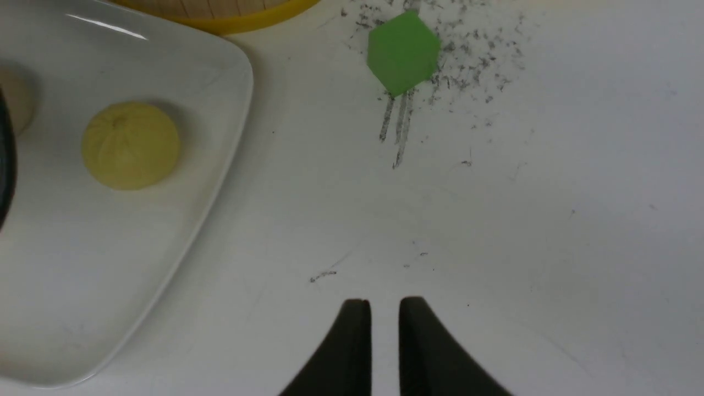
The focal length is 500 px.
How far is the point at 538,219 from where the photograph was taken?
31.3 cm

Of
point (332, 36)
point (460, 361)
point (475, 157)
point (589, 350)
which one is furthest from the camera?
point (332, 36)

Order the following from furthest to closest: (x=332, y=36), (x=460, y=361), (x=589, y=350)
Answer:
(x=332, y=36) > (x=589, y=350) > (x=460, y=361)

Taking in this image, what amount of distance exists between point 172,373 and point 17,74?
234 millimetres

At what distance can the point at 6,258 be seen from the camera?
0.295 m

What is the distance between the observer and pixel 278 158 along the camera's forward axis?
0.326m

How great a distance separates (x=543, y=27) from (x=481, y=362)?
0.246 m

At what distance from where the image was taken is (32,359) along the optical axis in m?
0.274

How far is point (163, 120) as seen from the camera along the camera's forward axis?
296 mm

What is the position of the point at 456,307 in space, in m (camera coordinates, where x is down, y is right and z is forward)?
(0.058, 0.055, 0.292)

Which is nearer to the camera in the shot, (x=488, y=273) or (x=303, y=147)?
(x=488, y=273)

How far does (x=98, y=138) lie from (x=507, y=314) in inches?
9.96

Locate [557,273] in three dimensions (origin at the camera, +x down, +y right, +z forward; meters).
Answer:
(0.040, 0.117, 0.301)

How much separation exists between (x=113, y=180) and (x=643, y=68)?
358 mm

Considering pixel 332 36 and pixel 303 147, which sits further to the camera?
pixel 332 36

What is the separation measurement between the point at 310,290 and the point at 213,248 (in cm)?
6.5

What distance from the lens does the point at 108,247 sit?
298mm

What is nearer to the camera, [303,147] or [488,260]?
[488,260]

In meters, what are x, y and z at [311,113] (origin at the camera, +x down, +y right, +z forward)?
(-0.064, -0.035, 0.339)

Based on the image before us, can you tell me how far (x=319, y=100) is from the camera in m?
0.343

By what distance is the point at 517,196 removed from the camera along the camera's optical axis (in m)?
0.319

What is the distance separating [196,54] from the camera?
0.343m

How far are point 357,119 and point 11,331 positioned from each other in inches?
9.46
